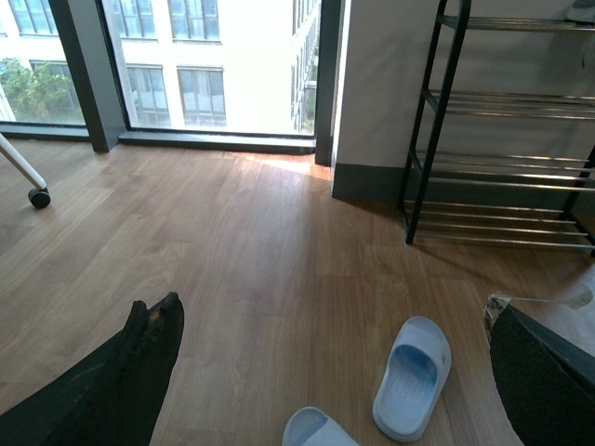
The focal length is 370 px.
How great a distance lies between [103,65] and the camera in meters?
1.42

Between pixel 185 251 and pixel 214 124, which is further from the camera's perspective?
pixel 214 124

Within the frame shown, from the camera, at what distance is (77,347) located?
68.5 centimetres

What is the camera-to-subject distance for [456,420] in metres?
0.59

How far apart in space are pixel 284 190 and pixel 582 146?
2.957 feet

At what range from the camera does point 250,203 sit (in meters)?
1.14

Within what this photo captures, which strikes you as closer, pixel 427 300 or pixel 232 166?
pixel 427 300

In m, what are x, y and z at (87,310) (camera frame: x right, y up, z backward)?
(-0.431, -0.170, -0.758)

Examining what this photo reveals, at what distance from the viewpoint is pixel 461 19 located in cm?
67.7

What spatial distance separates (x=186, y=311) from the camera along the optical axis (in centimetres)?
75.9

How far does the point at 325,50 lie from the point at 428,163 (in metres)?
0.56

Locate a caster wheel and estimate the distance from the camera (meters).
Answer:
[38,196], 1.097 meters

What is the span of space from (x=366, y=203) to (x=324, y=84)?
0.44 m

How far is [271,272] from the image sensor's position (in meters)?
0.86

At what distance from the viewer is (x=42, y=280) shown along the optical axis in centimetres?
83.2

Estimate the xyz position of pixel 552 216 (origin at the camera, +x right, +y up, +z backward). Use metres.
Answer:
(0.786, 0.038, -1.132)

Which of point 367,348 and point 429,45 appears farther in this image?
point 429,45

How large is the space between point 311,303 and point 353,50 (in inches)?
26.63
